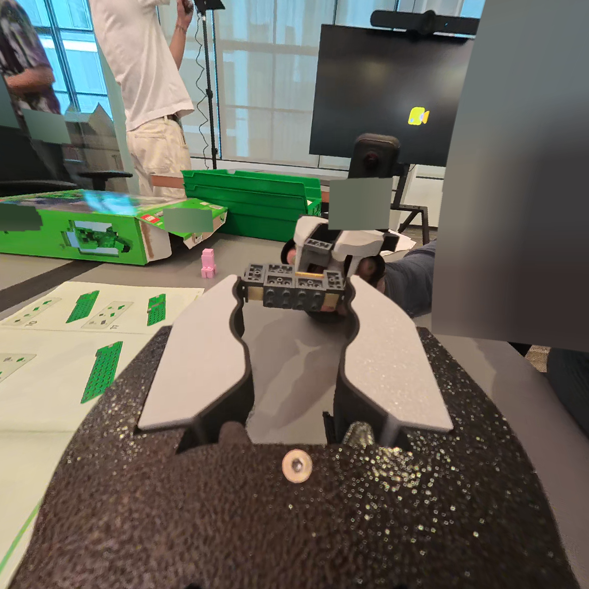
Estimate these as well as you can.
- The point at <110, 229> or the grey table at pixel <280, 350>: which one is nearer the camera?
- the grey table at pixel <280, 350>
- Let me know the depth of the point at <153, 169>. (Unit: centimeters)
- 122.0 cm
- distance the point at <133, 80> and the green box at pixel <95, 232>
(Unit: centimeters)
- 127.9 cm
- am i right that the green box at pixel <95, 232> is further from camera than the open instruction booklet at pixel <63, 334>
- yes
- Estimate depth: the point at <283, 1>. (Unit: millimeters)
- 2992 mm
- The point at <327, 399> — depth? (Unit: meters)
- 0.199 m
